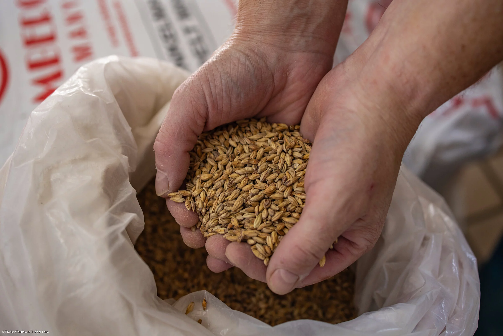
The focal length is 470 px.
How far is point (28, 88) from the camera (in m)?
0.411
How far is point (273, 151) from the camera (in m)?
0.297
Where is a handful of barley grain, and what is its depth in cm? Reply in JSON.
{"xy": [248, 183], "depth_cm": 28.5}
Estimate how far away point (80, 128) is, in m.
0.278
